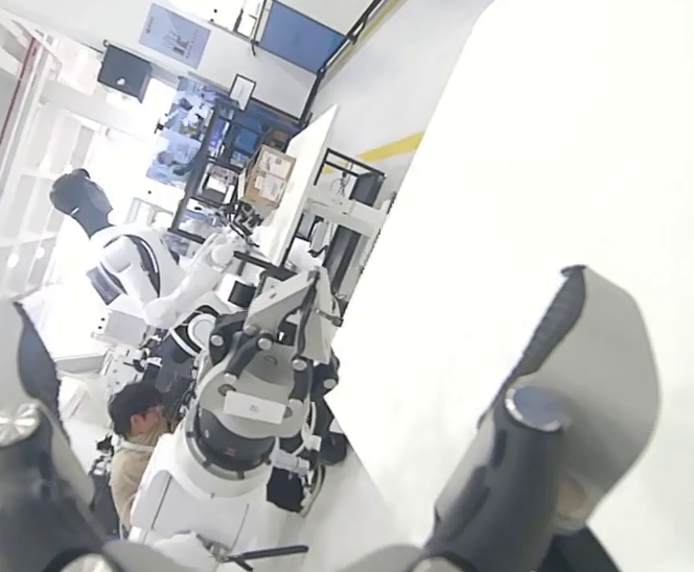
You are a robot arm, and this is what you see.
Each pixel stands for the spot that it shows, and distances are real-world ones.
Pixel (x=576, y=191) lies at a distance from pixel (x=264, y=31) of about 16 ft.
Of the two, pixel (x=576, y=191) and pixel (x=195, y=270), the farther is pixel (x=195, y=270).
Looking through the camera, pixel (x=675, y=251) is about 1 ft away.
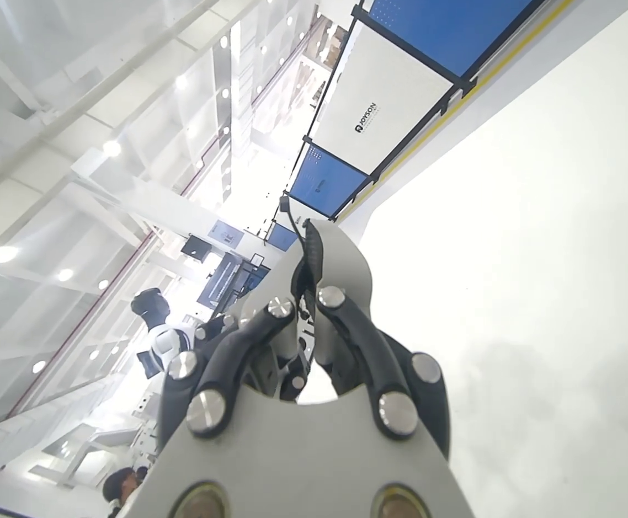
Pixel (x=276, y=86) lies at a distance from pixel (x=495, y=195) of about 27 ft.
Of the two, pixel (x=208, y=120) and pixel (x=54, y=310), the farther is pixel (x=208, y=120).
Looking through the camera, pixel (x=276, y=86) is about 22 ft away.
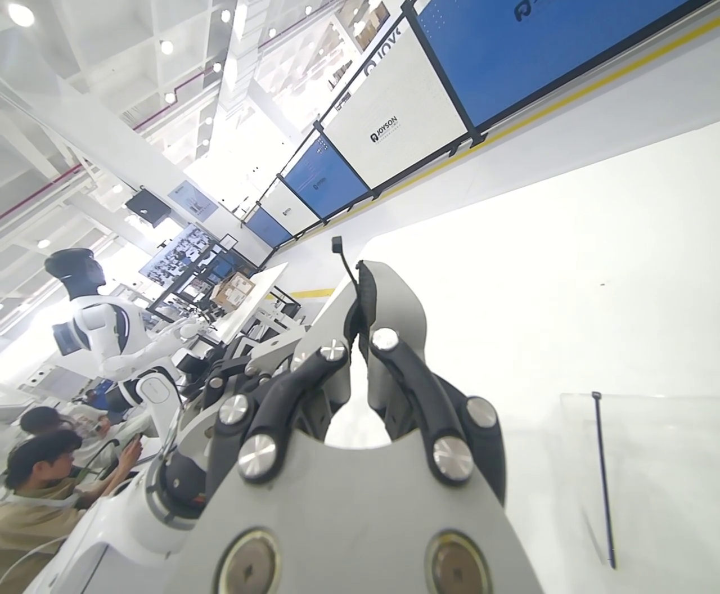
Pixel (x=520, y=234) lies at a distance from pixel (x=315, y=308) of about 6 ft.
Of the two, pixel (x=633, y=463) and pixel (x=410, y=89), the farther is pixel (x=410, y=89).
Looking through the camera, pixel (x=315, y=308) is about 7 ft away.
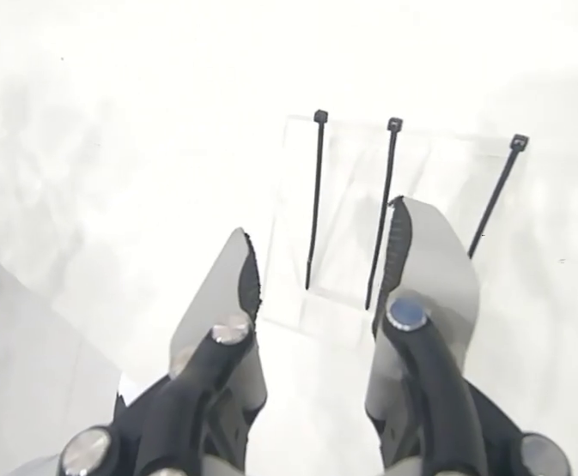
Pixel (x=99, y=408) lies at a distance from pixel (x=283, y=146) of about 5 ft.
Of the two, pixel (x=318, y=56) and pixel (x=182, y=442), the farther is pixel (x=318, y=56).
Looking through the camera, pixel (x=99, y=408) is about 5 ft away.
